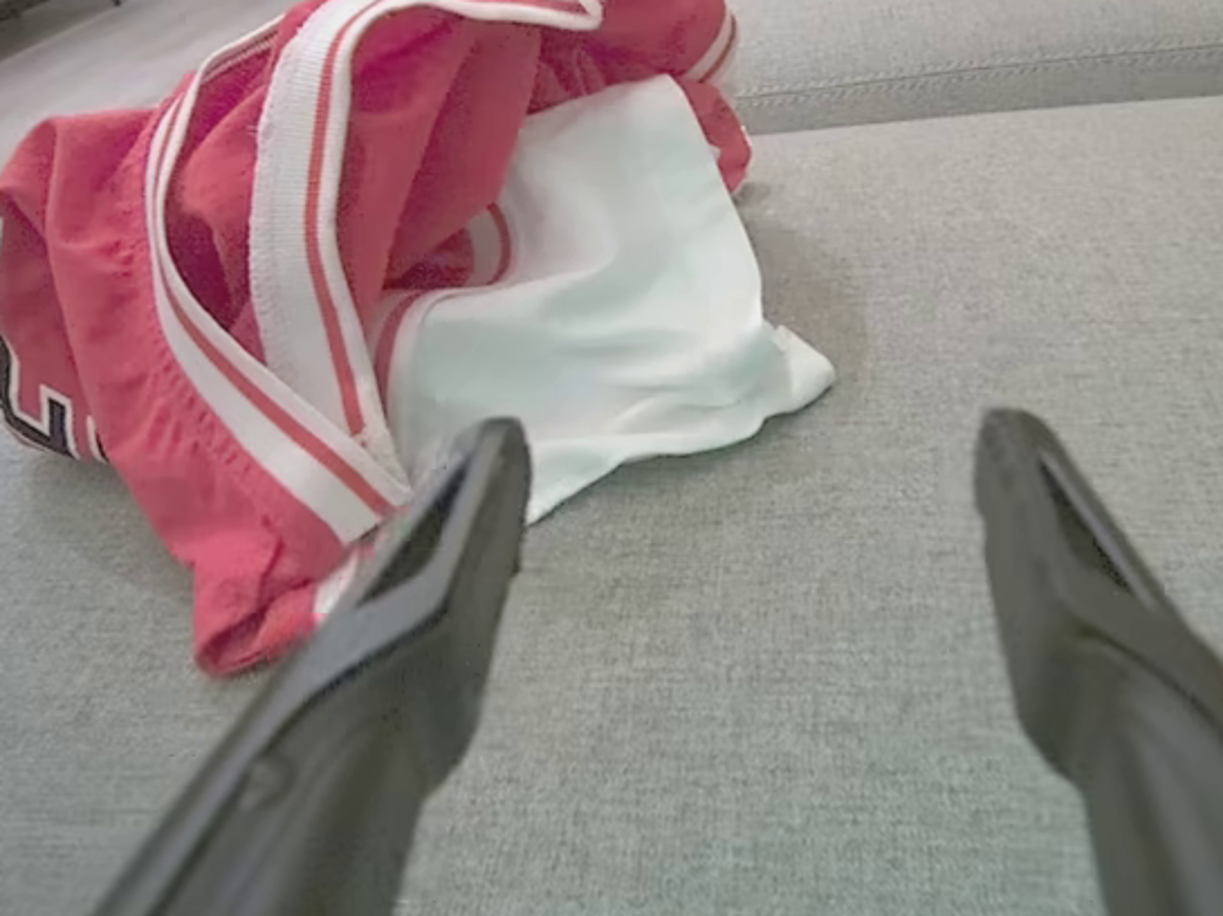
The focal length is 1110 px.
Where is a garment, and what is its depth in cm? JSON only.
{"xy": [360, 252], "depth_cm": 23.5}
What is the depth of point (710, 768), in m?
0.190
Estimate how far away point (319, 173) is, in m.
0.227
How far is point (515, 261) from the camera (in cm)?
26.3
